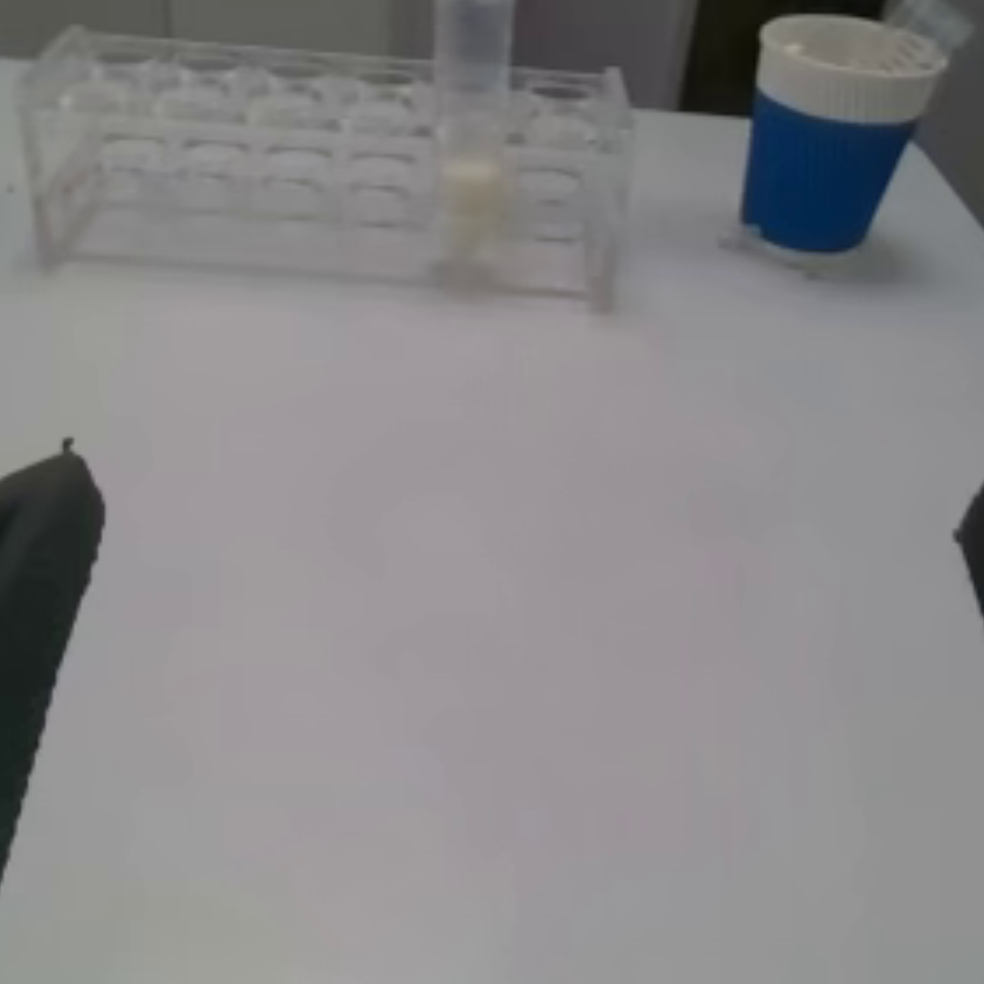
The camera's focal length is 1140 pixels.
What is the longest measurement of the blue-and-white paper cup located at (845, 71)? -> ~10.2 cm
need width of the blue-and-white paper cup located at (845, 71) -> ~6.2 cm
